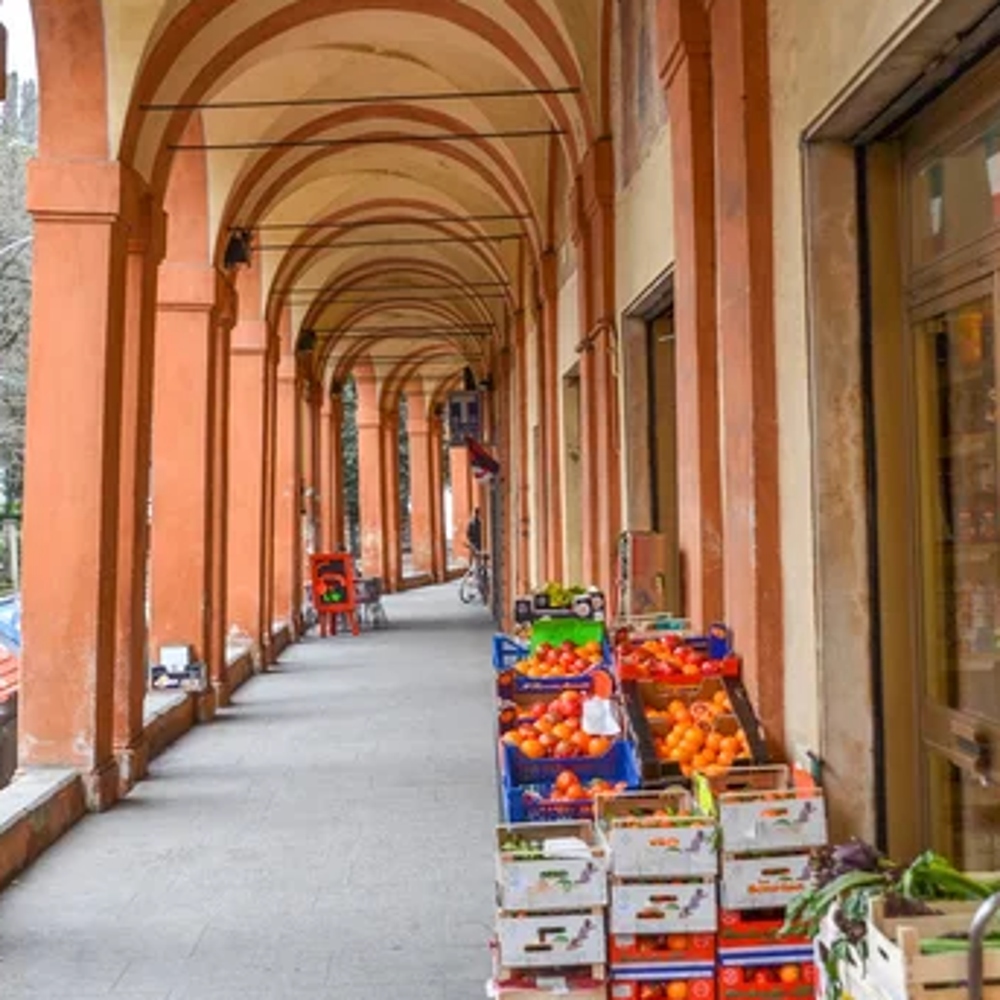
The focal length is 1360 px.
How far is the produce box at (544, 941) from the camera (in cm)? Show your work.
Endpoints: (495, 940), (606, 939)
Actual size ≈ 33.5 cm
Size in pixels = √((606 - 495)² + (940 - 939)²) = 111 px
Depth = focal length × actual size / size in pixels = 1360 × 33.5 / 111 = 410.5 cm
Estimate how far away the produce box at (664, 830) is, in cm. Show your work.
Endpoints: (597, 833), (717, 833)
Actual size ≈ 37.1 cm
Size in pixels = 717 - 597 = 120 px
Depth = focal length × actual size / size in pixels = 1360 × 37.1 / 120 = 420.5 cm
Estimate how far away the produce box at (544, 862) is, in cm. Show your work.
Endpoints: (494, 867), (606, 867)
Actual size ≈ 34.0 cm
Size in pixels = 606 - 494 = 112 px
Depth = focal length × actual size / size in pixels = 1360 × 34.0 / 112 = 412.9 cm
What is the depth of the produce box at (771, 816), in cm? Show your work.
Endpoints: (715, 809), (826, 809)
Actual size ≈ 34.7 cm
Size in pixels = 826 - 715 = 111 px
Depth = focal length × actual size / size in pixels = 1360 × 34.7 / 111 = 425.2 cm
